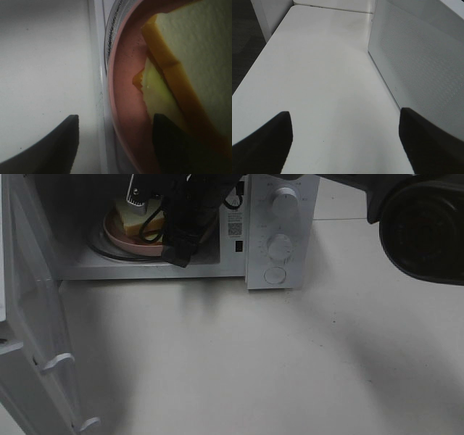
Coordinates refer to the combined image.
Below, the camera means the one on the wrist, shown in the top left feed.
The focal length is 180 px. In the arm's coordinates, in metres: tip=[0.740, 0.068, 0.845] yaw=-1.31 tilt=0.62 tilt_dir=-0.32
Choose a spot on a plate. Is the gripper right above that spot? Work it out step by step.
Plate: at (127, 91)
Going straight down, the gripper lands at: (85, 119)
Error right in the picture ≈ 0.023 m
Error up in the picture ≈ 0.027 m
Picture right, in the arm's axes = (cos(yaw), sin(yaw)) = (cos(-1.31), sin(-1.31)) = (0.258, -0.966)
Picture up, in the arm's axes = (-sin(yaw), cos(yaw)) = (0.966, 0.258)
Move = error right × picture right + error up × picture up = 0.023 × (0.258, -0.966) + 0.027 × (0.966, 0.258) = (0.032, -0.015) m
Goal = tip + move = (0.740, 0.068) + (0.032, -0.015) = (0.772, 0.053) m
Distance to move = √(0.032² + (-0.015)²) = 0.035 m
Lined up (within 0.02 m)? 0.035 ≥ 0.02, so no
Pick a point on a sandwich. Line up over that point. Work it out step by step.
Sandwich: at (196, 43)
Going straight down, the gripper lands at: (85, 119)
Error right in the picture ≈ 0.058 m
Error up in the picture ≈ 0.060 m
Picture right, in the arm's axes = (cos(yaw), sin(yaw)) = (cos(-1.31), sin(-1.31)) = (0.258, -0.966)
Picture up, in the arm's axes = (-sin(yaw), cos(yaw)) = (0.966, 0.258)
Move = error right × picture right + error up × picture up = 0.058 × (0.258, -0.966) + 0.060 × (0.966, 0.258) = (0.073, -0.041) m
Goal = tip + move = (0.740, 0.068) + (0.073, -0.041) = (0.813, 0.027) m
Distance to move = √(0.073² + (-0.041)²) = 0.084 m
Already lined up (within 0.02 m)? 0.084 ≥ 0.02, so no
